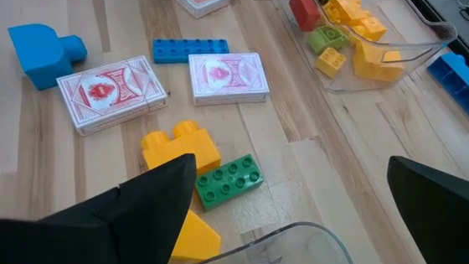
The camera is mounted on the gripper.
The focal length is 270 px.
Question: Is the chunky blue block near (41, 51) lost if only the left half of the frame is kept?
Answer: No

Question: If pixel rows were numbered from the bottom of the photo upward, which of the flat blue brick near (188, 49) or the green brick near (229, 180) would sit on a higher-numbered row?
Answer: The flat blue brick

Question: If a person looks straight into the lens, is the chunky blue block near (41, 51) on their left side relative to the green brick near (229, 180)?
Answer: No

